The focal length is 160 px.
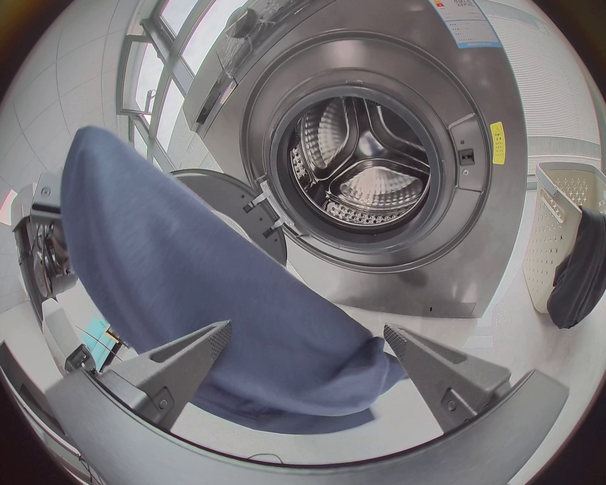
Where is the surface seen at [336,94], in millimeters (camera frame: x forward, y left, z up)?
(170, -44, 195)

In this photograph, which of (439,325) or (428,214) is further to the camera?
(439,325)

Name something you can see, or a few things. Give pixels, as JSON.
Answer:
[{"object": "basket", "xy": [559, 208]}, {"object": "drum", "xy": [366, 164]}]

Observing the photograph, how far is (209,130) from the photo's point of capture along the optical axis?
0.31 metres

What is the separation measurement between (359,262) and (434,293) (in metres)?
0.20

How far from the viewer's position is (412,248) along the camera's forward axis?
0.925 ft

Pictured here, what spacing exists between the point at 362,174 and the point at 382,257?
314mm

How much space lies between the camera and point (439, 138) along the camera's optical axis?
5.82 inches

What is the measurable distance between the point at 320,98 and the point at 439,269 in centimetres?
37.0

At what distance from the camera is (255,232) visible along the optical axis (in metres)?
0.37

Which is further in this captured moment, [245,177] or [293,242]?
[293,242]

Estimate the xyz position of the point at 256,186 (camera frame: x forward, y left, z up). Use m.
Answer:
(0.380, 0.115, 0.135)

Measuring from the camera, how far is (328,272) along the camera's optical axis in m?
0.48

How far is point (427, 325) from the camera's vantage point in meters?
0.39

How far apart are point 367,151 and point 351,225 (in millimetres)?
255

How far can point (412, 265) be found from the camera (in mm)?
304

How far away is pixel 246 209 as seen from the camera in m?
0.35

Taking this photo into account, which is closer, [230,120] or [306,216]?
[230,120]
